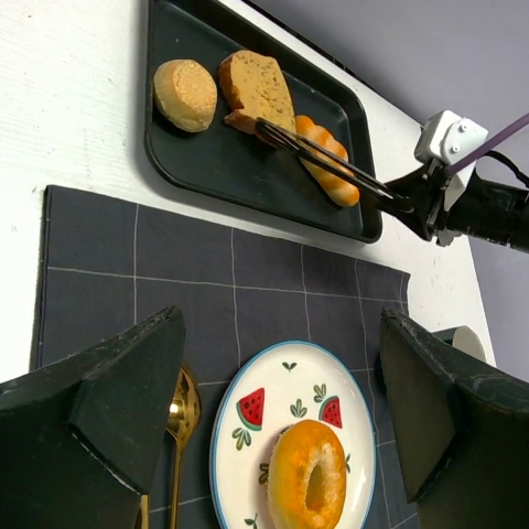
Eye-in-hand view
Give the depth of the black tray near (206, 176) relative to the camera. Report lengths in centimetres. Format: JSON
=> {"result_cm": 42.5}
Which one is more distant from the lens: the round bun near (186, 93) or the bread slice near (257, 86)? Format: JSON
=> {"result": "bread slice"}
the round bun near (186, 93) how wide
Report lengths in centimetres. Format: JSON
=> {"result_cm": 5.9}
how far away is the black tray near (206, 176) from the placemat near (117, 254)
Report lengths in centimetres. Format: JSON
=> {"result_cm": 12.8}
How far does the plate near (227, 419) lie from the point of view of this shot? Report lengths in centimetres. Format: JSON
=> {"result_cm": 35.8}
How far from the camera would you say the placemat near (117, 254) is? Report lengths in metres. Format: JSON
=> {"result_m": 0.339}
